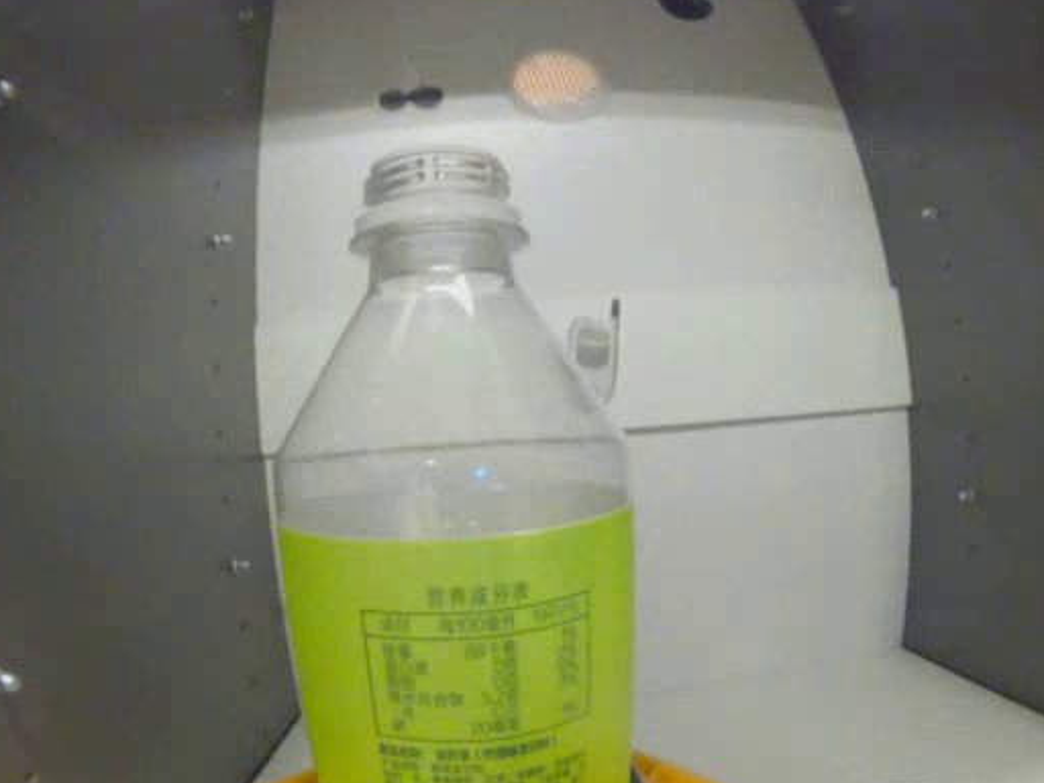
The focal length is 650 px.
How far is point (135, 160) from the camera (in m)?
0.207
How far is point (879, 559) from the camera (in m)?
0.308
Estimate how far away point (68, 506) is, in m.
0.162
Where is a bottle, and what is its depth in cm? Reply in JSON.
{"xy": [451, 461], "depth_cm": 9.1}
